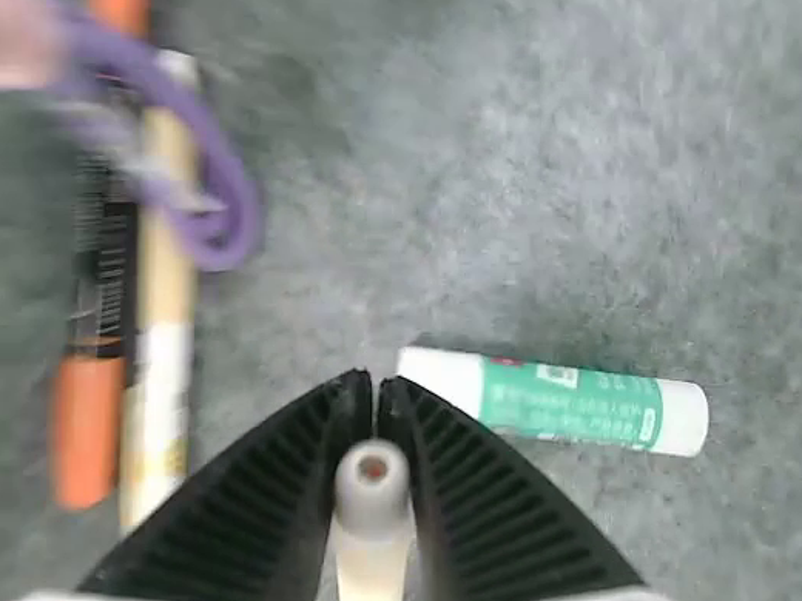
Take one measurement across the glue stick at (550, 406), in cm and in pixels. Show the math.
Actual span ≈ 2.0 cm
Edge pixels: (546, 440), (556, 365)
Span in pixels = √((556 − 546)² + (440 − 365)²) = 76 px
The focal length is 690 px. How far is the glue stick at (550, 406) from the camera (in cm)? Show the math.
Distance from the camera = focal length × actual span ÷ span in pixels = 690 × 2.0 ÷ 76 = 18.2 cm
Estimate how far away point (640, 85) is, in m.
0.20
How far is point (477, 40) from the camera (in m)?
0.19
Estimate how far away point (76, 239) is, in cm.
18.6
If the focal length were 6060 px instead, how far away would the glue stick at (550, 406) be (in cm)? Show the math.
Distance from the camera = focal length × actual span ÷ span in pixels = 6060 × 2.0 ÷ 76 = 159.5 cm
